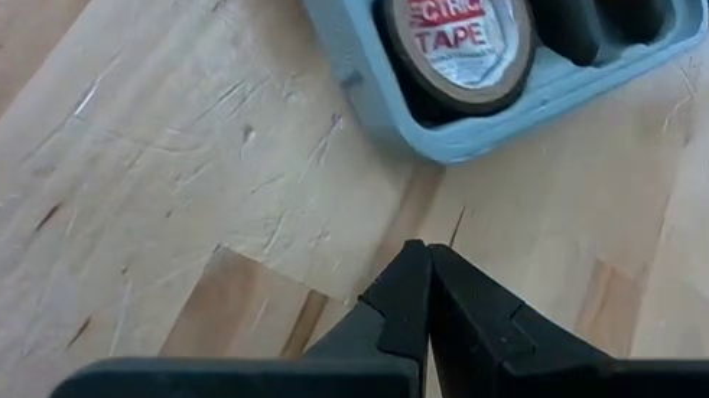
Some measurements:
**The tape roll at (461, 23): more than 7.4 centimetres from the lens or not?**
Yes.

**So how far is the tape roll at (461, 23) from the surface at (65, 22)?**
About 8.5 centimetres.

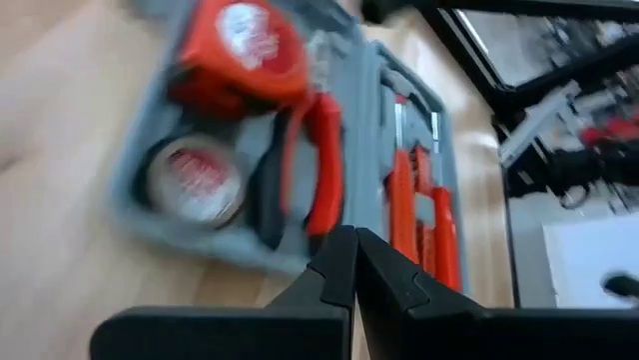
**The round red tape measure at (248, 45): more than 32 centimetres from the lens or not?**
No.

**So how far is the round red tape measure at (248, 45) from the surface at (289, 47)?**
About 2.6 centimetres.

